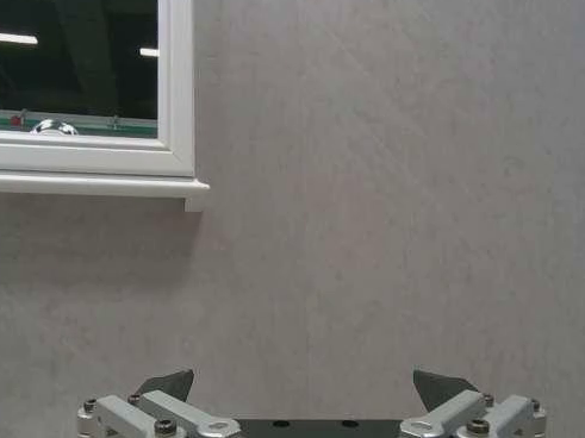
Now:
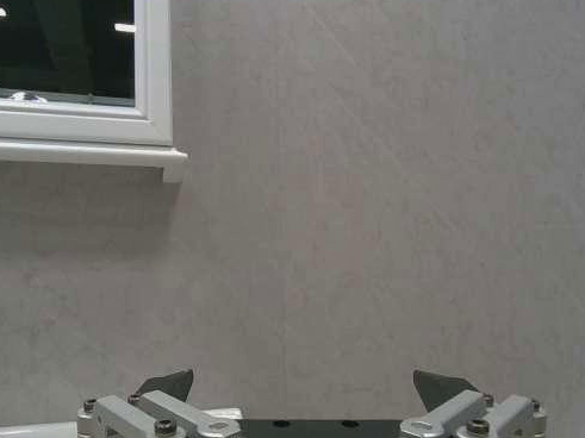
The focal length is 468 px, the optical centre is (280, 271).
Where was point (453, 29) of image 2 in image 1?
[479, 52]
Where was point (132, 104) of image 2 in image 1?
[156, 132]
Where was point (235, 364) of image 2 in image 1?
[256, 398]
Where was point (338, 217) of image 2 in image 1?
[363, 245]
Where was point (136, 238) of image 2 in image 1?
[157, 268]
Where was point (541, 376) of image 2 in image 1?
[578, 411]
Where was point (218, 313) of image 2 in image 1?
[240, 345]
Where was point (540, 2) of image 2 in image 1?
[570, 23]
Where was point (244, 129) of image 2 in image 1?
[267, 157]
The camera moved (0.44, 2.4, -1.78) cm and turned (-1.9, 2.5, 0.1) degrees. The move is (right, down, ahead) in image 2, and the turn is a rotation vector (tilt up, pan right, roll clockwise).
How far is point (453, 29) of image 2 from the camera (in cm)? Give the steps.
In image 1: (479, 52)
Lens distortion: small
With the camera's turn undone = (479, 52) rotated by (1.9, -2.5, -0.1) degrees = (458, 36)
Shift in y = 36 - 29 = 7 px, too small to triangulate
Estimated depth ≈ 89.3 cm
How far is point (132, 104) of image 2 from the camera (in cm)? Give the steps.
In image 1: (156, 132)
Lens distortion: small
With the camera's turn undone = (156, 132) rotated by (1.9, -2.5, -0.1) degrees = (132, 113)
Shift in y = 113 - 104 = 9 px, too small to triangulate
Estimated depth ≈ 64.2 cm
